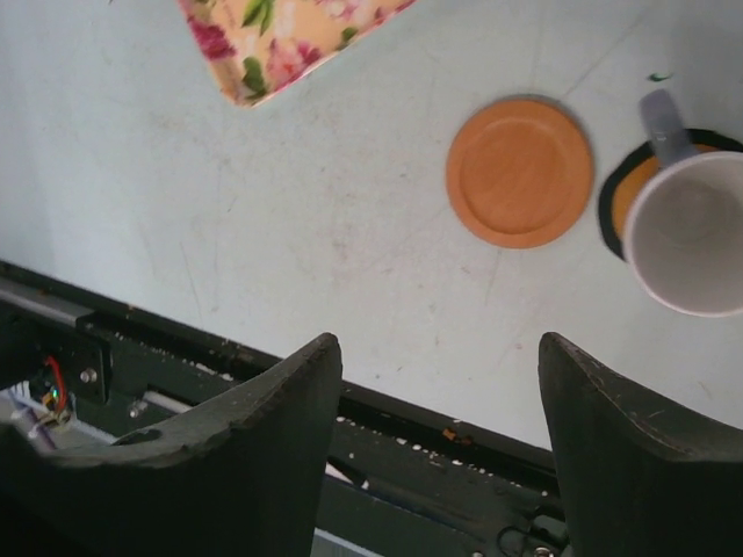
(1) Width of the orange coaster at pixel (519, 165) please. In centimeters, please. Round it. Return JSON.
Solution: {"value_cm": 9}
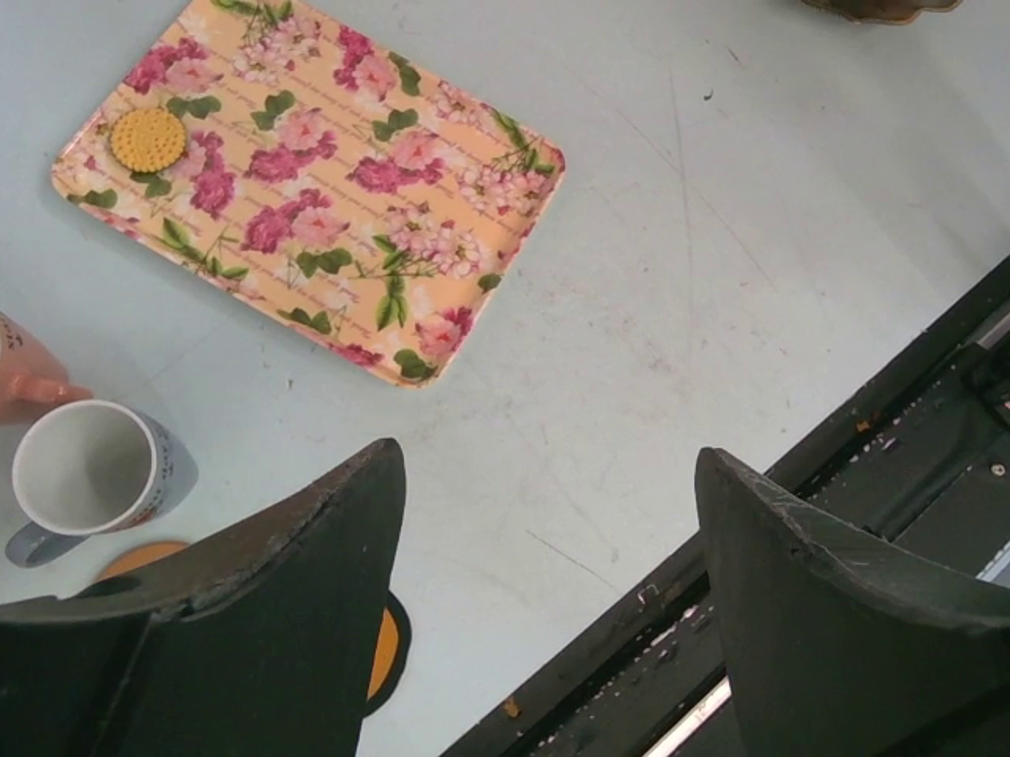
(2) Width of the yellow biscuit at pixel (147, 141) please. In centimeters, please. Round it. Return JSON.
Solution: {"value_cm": 5}
